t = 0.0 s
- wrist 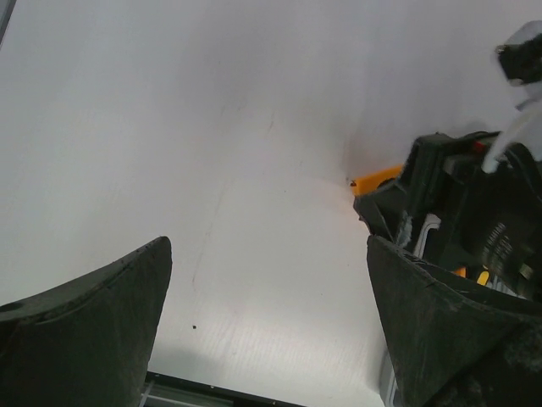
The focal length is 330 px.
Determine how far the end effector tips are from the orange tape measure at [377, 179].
Looks like 21.4 centimeters.
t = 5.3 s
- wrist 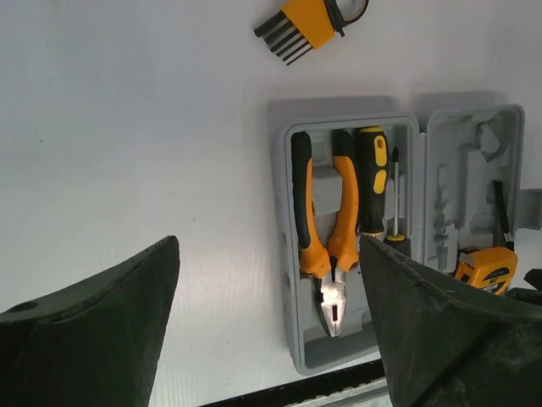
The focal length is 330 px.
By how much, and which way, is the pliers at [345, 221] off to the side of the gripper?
5.9 centimeters right, more or less.
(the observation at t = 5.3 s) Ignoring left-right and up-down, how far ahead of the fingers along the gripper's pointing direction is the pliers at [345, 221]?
7.4 centimeters forward.
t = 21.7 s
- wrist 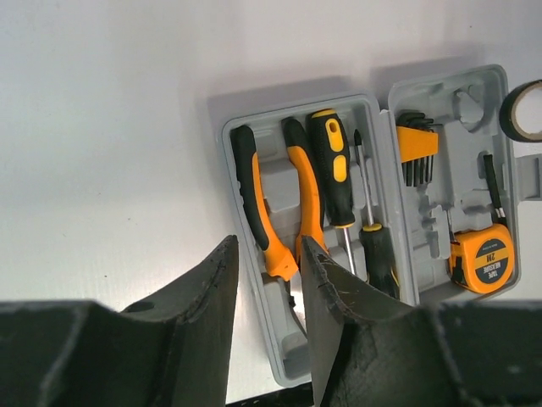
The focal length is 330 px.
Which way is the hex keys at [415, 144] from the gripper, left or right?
Hmm, right.
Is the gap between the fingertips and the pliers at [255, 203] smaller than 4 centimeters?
No.
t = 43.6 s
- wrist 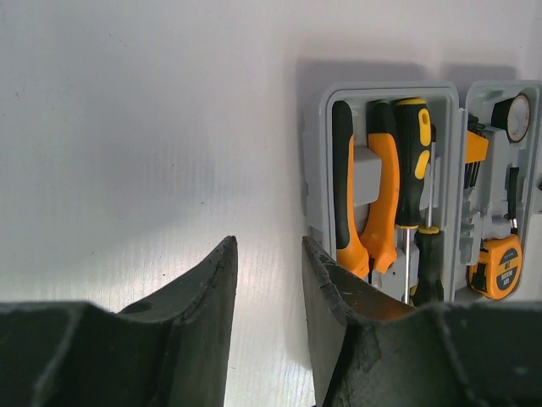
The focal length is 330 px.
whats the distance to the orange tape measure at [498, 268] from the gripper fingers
Approximately 25.0 centimeters.
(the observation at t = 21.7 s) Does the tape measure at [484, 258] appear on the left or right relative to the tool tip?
Right, as far as I can tell.
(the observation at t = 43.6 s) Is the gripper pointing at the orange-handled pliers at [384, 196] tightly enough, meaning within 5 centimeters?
No.
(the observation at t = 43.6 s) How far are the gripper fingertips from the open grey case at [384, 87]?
11.4 centimeters in a straight line.
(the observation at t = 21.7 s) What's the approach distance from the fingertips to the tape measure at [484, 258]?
Looks like 6.3 centimeters.
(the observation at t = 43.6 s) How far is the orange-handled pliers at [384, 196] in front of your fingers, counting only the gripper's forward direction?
It's 5.4 centimeters.
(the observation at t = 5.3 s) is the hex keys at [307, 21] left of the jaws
No.
